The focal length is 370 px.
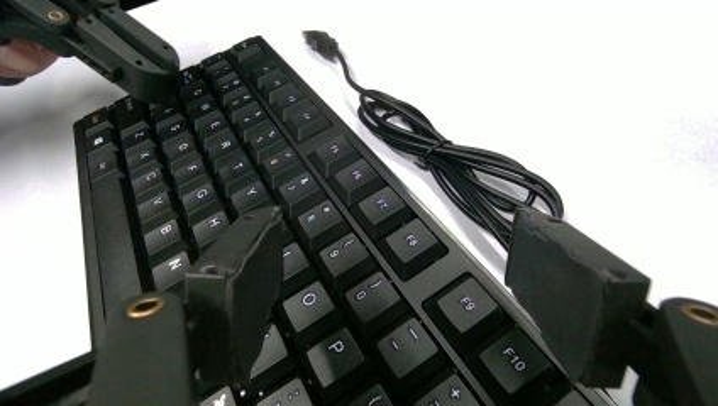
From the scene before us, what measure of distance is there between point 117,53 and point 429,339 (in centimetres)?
17.9

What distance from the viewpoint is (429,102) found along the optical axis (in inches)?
8.08

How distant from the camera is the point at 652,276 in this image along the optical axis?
5.00 inches

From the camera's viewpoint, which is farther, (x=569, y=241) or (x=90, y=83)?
(x=90, y=83)

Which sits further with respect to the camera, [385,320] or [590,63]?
[590,63]

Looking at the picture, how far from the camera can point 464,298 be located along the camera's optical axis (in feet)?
0.364

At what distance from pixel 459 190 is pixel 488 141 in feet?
0.134

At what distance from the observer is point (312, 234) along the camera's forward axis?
0.136 m

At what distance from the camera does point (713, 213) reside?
13.8 centimetres

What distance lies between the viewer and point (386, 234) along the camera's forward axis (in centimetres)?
13.4

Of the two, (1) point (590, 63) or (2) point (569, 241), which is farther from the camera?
(1) point (590, 63)

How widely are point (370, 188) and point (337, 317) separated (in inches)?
2.05

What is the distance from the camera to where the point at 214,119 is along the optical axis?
19.3 cm

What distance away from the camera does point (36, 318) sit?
15.6 centimetres

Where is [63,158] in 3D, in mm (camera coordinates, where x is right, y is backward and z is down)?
(-180, -223, -27)

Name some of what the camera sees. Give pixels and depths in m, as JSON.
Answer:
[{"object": "keys", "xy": [339, 254], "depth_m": 0.129}]

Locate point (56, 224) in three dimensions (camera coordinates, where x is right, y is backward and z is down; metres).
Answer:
(-0.156, -0.189, 0.011)

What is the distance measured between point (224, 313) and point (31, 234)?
19.2 cm
